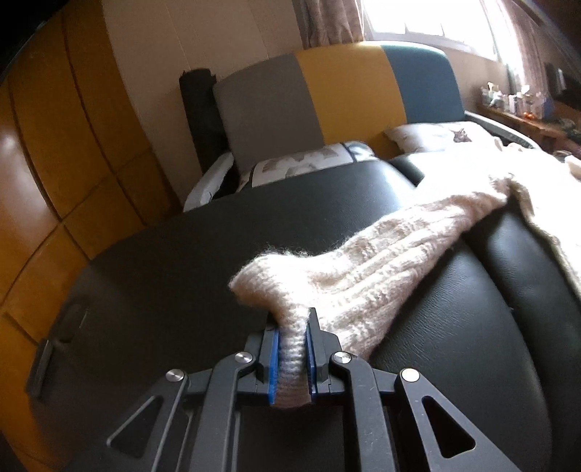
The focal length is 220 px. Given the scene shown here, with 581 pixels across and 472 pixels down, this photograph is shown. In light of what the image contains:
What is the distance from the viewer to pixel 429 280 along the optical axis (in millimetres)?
184

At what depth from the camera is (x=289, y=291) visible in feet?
0.366

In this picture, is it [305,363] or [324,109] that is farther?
[324,109]

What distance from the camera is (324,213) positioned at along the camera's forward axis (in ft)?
1.022

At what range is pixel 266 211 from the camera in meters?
0.361

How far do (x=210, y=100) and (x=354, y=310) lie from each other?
3.352ft

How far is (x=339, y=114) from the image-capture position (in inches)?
28.97

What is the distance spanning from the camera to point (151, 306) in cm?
28.0

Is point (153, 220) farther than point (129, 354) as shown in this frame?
Yes

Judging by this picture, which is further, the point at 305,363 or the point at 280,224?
the point at 280,224

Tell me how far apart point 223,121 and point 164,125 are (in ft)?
1.599

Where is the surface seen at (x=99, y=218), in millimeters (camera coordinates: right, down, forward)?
(-764, -142, 644)

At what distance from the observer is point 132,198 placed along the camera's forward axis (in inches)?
33.50

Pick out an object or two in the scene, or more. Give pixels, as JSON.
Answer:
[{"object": "cluttered shelf", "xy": [526, 101]}]

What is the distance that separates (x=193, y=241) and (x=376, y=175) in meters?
0.341

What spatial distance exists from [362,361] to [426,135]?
0.885 meters

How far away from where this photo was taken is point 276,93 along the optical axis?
712 mm

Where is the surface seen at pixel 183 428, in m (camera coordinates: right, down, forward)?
(-0.034, 0.057, 0.050)
